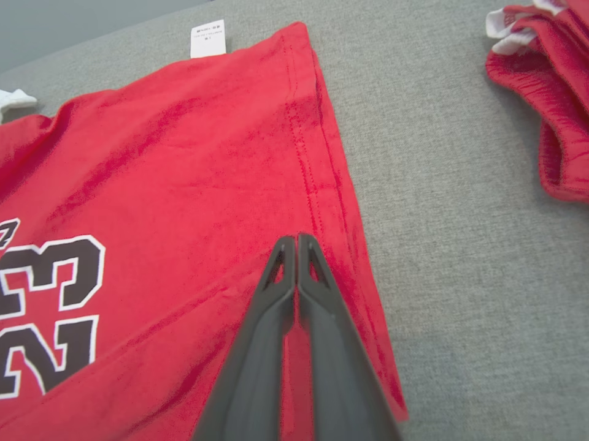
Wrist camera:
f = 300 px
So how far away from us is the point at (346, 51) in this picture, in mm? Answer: 204 mm
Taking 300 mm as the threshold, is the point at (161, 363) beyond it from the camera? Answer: no
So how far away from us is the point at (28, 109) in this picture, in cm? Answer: 24.9 cm
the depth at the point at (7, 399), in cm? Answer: 15.6 cm
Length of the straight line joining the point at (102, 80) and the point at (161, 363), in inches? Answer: 9.2 in
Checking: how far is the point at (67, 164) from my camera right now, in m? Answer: 0.202 m
